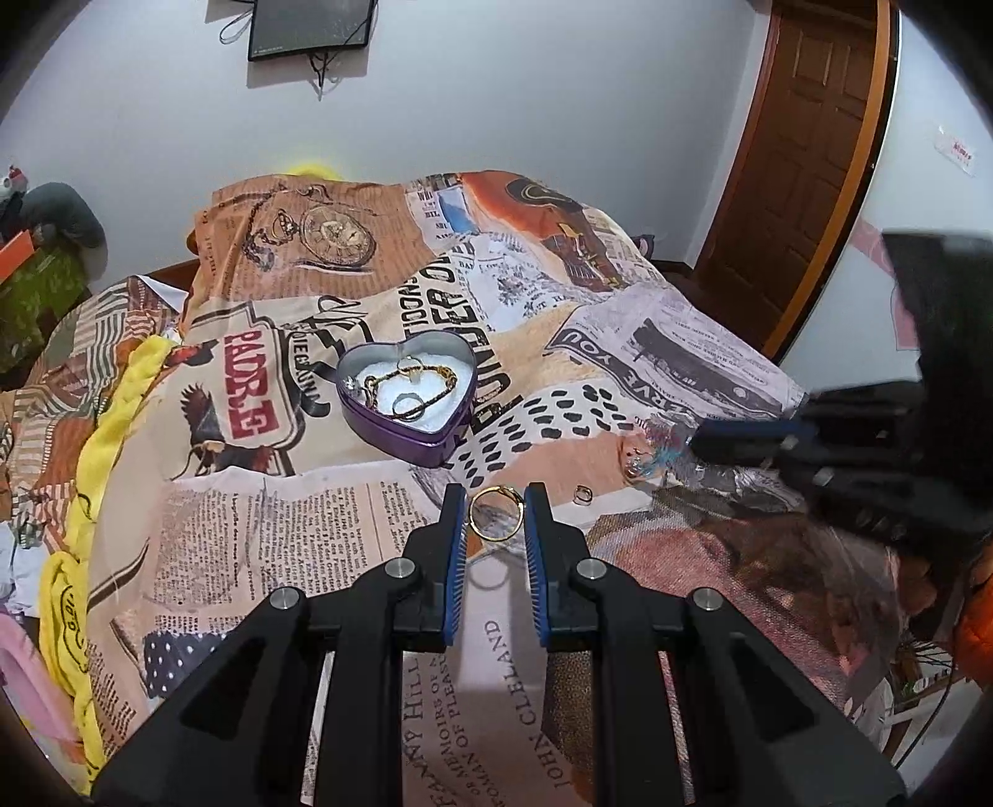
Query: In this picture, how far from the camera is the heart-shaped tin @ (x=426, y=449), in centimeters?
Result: 23.5
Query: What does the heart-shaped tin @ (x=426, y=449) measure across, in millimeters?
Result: 90
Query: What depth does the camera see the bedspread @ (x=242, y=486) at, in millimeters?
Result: 197
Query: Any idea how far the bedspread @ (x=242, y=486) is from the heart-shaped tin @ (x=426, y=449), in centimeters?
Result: 12.4
